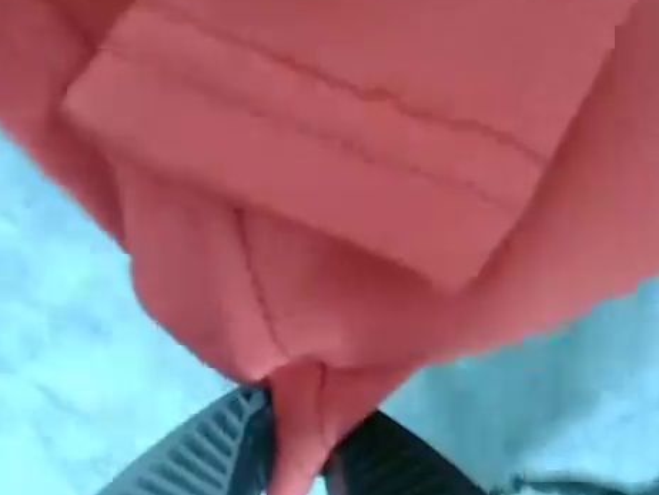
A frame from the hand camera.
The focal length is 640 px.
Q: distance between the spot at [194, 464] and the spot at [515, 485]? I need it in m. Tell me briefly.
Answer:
Roughly 0.153m.
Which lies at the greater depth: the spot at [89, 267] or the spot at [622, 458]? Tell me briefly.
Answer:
The spot at [622, 458] is further away.
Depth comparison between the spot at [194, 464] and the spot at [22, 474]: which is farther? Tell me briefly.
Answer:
The spot at [22, 474].
